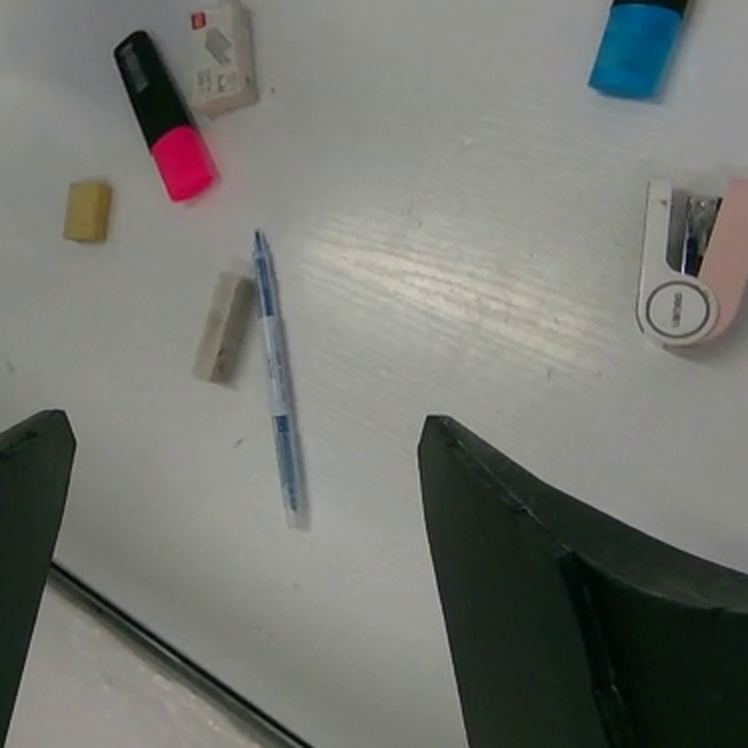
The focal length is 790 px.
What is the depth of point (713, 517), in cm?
28.9
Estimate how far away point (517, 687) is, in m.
0.089
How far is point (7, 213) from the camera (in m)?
0.481
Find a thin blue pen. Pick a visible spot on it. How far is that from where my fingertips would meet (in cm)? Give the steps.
Where the fingertips would meet: pixel (240, 431), depth ≈ 14.9 cm
Thin blue pen: pixel (277, 373), depth ≈ 37.4 cm
Forward = object depth - fingertip depth = 37.4 - 14.9 = 22.5 cm
Right of the fingertips ≈ 0.8 cm
Down from the fingertips ≈ 0.1 cm
Total distance = √(forward² + right² + down²) = √(22.5² + 0.8² + 0.1²) = 22.5 cm
